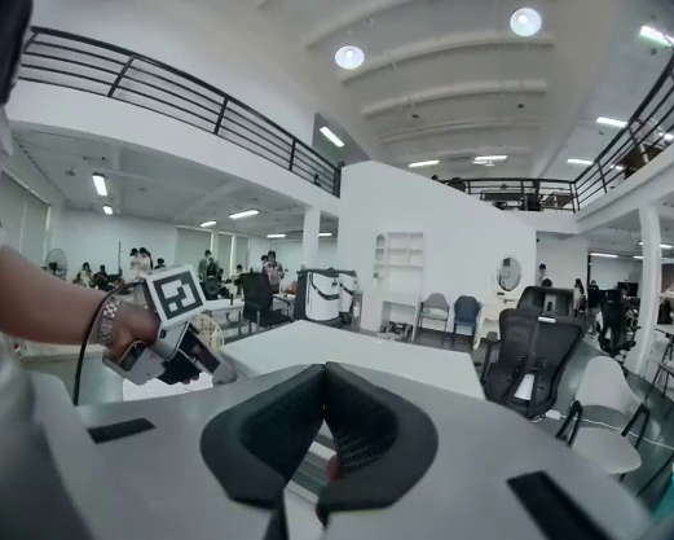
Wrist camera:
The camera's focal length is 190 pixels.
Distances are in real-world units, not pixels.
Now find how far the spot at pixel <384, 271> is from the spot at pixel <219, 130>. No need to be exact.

It comes to 372 cm.

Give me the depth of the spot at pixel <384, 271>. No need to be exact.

Maybe 360 cm.

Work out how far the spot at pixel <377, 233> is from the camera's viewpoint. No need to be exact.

About 372 cm.

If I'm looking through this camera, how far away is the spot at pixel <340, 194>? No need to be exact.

Depth: 417 cm.

